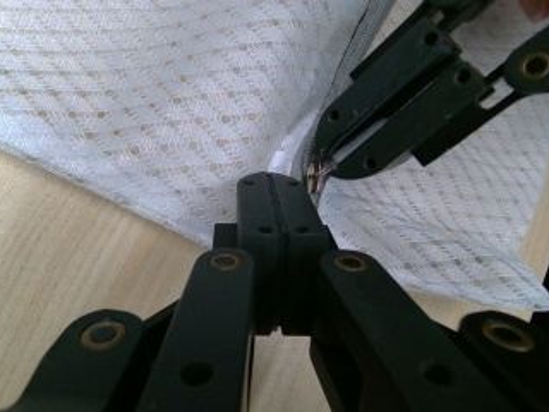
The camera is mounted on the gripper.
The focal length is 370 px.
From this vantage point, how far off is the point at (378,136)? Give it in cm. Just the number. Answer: 9.7
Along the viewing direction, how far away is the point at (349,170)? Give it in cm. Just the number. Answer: 10.2
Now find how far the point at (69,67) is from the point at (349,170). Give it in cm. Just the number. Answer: 8.3
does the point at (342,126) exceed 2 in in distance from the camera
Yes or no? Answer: Yes.
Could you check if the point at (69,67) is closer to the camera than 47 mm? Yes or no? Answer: No.
